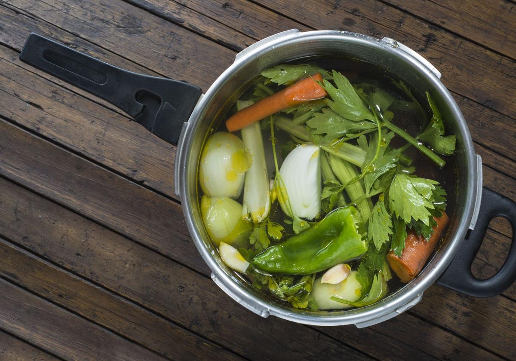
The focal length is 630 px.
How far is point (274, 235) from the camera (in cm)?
52.9
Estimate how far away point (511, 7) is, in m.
0.607
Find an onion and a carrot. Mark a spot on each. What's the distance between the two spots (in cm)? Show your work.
Onion: at (301, 182), depth ≈ 52.5 cm
Carrot: at (278, 102), depth ≈ 52.7 cm
Offset across the image ≈ 6.9 cm
Depth offset = 52.7 - 52.5 = 0.2 cm
Total distance = √(offset across the image² + depth offset²) = √(6.9² + 0.2²) = 6.9 cm
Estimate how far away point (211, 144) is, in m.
0.542
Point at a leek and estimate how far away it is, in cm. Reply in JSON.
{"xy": [255, 173], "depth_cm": 53.8}
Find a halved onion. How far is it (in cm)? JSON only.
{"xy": [223, 165], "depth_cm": 54.0}
